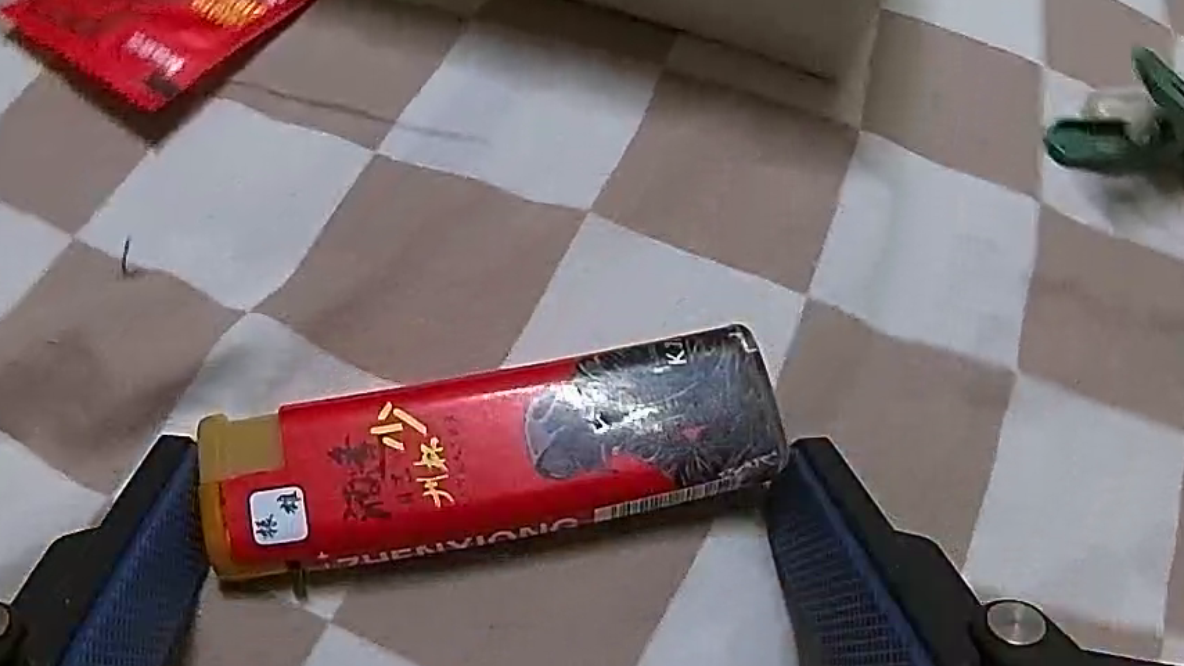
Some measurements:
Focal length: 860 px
1. In a mirror-image copy of this photo, is the red printed lighter to the left or right of the green clip?
A: right
B: left
A
2. Which of the red printed lighter or the green clip would a right-to-left scan of the image pass over second?
A: the red printed lighter
B: the green clip
A
